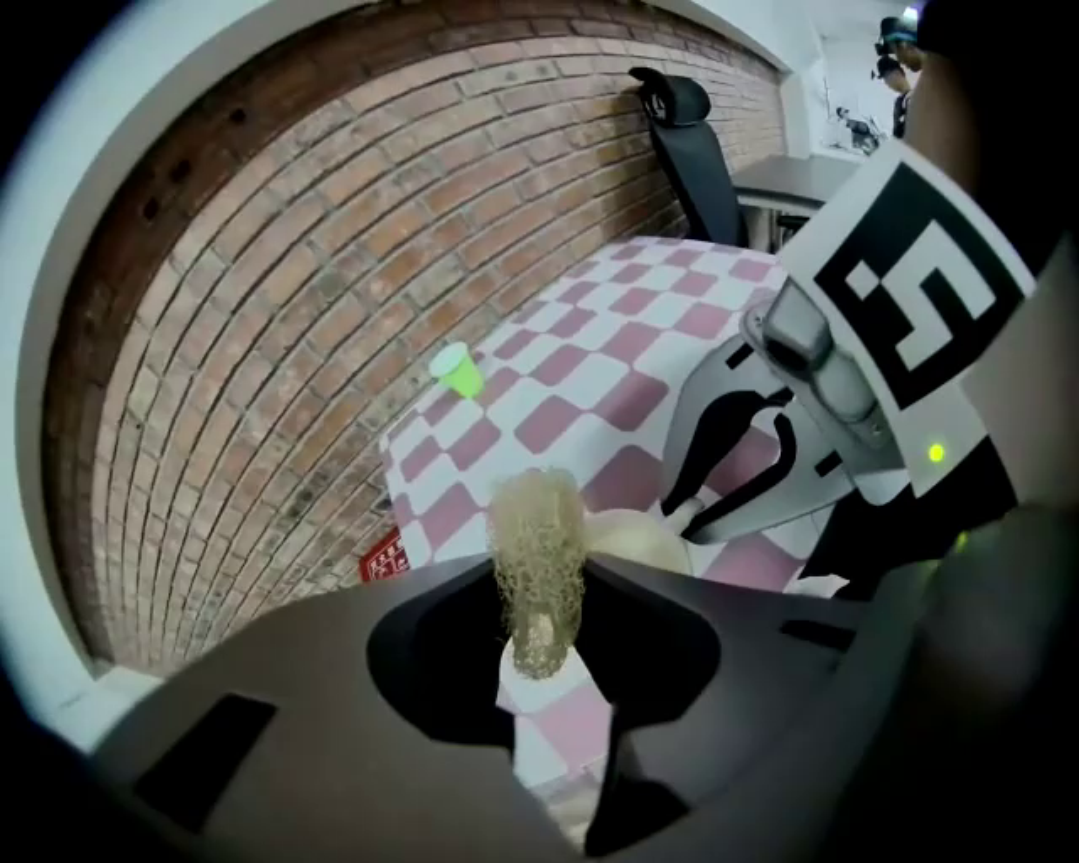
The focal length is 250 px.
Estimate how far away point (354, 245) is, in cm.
31.1
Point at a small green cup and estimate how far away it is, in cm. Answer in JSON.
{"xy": [456, 366], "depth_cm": 37.6}
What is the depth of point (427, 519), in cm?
32.8
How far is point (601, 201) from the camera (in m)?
0.502
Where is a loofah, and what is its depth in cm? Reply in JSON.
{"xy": [536, 511], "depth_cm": 8.7}
